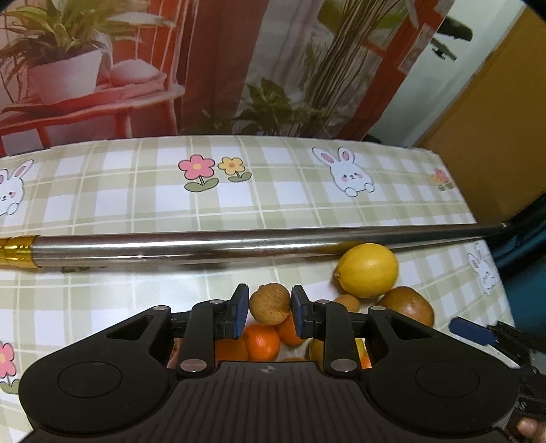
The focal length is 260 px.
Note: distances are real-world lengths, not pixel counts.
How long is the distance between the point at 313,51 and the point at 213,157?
30.6 cm

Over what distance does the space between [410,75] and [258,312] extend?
3.539ft

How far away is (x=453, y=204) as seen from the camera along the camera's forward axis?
391mm

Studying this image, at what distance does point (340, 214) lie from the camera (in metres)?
0.295

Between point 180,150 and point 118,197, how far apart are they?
0.304ft

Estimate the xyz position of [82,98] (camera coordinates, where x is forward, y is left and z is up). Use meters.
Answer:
(0.308, 0.320, 0.227)

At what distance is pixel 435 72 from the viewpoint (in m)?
0.762

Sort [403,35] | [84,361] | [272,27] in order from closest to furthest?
[84,361] < [272,27] < [403,35]

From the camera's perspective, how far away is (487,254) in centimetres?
36.3

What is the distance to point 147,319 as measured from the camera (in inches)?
3.26

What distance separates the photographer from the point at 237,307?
0.356ft

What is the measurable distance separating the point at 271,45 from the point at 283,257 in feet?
1.207

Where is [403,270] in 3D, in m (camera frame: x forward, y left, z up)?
(0.281, -0.166, -0.050)

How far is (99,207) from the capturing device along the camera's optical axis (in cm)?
21.5

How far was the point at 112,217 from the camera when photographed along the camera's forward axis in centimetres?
21.5

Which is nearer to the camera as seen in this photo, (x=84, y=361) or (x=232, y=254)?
(x=84, y=361)

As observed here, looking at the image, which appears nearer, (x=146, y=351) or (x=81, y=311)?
(x=146, y=351)

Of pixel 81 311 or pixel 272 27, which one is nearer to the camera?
pixel 81 311

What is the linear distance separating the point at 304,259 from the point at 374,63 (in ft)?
1.516

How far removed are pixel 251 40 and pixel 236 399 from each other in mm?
461

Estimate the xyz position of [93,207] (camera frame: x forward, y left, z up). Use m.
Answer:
(0.213, 0.175, 0.023)

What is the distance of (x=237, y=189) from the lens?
271mm

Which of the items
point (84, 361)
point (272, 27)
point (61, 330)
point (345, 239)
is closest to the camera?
point (84, 361)
